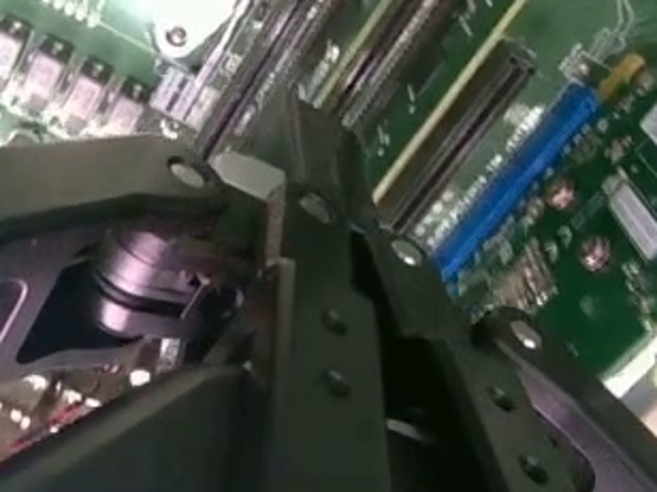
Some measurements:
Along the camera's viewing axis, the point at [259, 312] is 10.1cm out.
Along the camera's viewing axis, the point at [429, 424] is 10.2cm out.
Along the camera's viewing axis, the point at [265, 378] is 8.6cm out.
